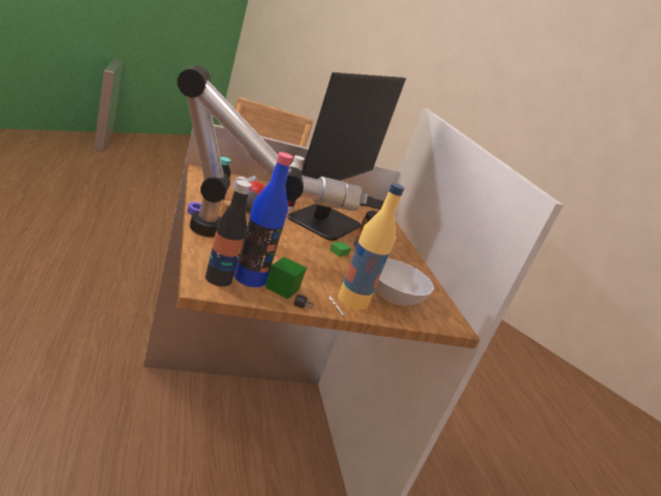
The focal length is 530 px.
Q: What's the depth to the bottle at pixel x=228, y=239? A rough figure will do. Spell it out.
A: one hundred ten centimetres
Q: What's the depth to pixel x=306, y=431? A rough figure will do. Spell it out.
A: two hundred four centimetres
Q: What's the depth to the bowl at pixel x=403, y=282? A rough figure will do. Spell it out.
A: one hundred forty centimetres
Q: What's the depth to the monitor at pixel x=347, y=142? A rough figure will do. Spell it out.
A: one hundred fifty centimetres
